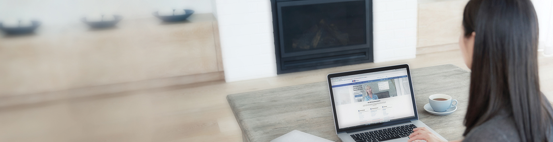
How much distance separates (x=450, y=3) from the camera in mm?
3913

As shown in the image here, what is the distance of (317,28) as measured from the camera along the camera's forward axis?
3.68 meters

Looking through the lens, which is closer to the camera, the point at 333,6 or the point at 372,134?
the point at 372,134

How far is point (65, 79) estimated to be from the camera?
322cm

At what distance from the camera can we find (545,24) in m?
4.05

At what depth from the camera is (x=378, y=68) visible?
1.28 metres

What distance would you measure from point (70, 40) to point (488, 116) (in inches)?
120

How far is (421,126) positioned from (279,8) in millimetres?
2381

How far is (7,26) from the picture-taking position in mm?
3053

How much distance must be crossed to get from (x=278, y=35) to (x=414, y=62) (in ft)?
4.34

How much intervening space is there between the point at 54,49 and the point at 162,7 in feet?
3.03

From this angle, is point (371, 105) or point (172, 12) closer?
point (371, 105)

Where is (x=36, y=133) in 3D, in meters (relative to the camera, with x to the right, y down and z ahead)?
(-1.51, 0.39, 2.62)

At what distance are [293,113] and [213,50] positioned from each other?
2167 millimetres

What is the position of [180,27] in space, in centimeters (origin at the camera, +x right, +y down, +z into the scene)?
(-77, -34, 333)

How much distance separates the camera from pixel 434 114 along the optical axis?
1338 mm

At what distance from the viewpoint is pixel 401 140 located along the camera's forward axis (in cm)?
116

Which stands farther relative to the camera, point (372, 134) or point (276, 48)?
point (276, 48)

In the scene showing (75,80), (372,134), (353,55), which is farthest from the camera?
(353,55)

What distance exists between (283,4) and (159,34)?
1.04m

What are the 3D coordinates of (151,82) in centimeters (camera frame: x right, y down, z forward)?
(-104, 10, 346)

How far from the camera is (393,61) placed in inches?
156

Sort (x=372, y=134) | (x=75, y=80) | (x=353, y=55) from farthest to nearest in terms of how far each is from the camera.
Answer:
(x=353, y=55), (x=75, y=80), (x=372, y=134)
